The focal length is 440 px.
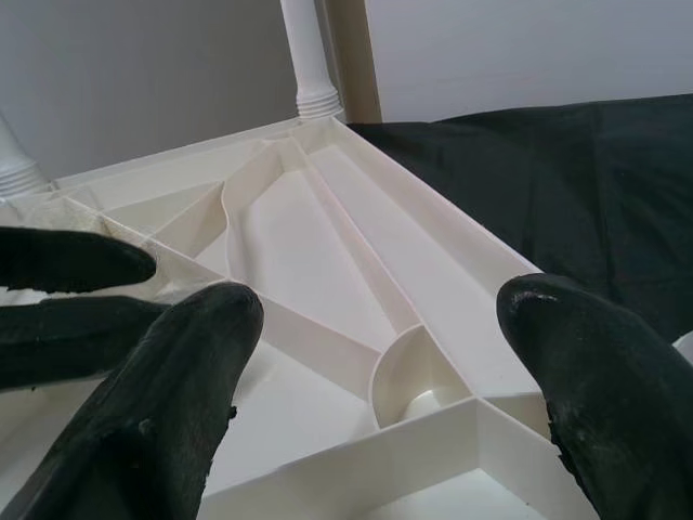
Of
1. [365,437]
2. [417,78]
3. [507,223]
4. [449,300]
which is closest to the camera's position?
[365,437]

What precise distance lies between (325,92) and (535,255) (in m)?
0.28

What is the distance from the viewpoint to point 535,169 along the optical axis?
11.75 inches

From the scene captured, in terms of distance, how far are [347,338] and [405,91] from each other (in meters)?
0.41

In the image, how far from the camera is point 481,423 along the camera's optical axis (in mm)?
115

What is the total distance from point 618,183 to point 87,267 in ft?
0.95

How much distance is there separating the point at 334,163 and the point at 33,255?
230 mm

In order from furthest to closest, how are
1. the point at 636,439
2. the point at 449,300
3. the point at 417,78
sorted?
the point at 417,78
the point at 449,300
the point at 636,439

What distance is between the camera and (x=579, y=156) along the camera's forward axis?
298 millimetres

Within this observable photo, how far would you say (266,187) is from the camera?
1.201 feet

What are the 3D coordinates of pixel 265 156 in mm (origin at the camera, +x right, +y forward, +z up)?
(-69, 378, 88)

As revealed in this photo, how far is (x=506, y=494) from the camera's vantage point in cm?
11.5

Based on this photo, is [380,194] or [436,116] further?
[436,116]

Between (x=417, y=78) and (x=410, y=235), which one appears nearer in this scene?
(x=410, y=235)

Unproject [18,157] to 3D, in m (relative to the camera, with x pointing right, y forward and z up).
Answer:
(-0.298, 0.397, 0.092)

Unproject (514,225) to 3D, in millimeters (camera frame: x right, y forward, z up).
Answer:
(95, 246, 18)

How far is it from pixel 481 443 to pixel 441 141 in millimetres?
306

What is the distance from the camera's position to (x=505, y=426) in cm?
10.9

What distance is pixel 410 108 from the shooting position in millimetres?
496

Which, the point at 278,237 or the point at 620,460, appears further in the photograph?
the point at 278,237

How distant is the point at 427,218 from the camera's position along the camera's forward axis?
0.730 ft

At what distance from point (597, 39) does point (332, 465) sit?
0.43 meters

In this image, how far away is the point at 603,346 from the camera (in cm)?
6.8
